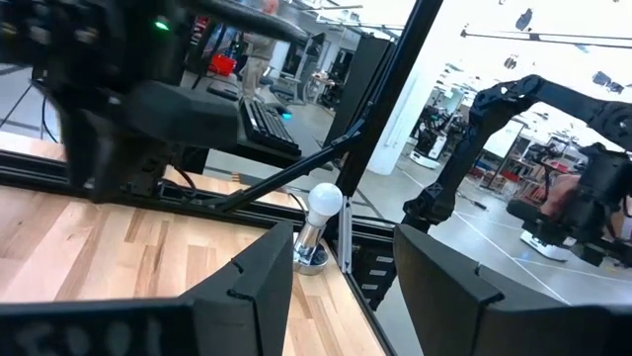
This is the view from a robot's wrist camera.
**The point at (x=527, y=155) is further than the point at (x=378, y=115) by how much?**
Around 13.2 feet, I think.

**What is the Euclidean distance between the point at (x=574, y=42) and the point at (x=378, y=115)?**
My estimate is 15.3 feet.

**How far back from the lens is the point at (x=425, y=140)?**
17.3 feet or so.

**Can you tell how far the point at (x=525, y=153) is from the camera?**
Estimated at 15.1 feet.

**In this picture, how far from the camera is the point at (x=347, y=39)?**
15.1 feet or so.

**Tell me the distance between the point at (x=525, y=153) and the point at (x=347, y=39).**
10.1 feet or so.

**Say the depth of the point at (x=468, y=340).**
The camera is 0.2 feet from the point at (x=468, y=340).

**How far does the point at (x=574, y=42) lie from the point of view of this shot?**
The point at (x=574, y=42) sits about 12.6 feet away.

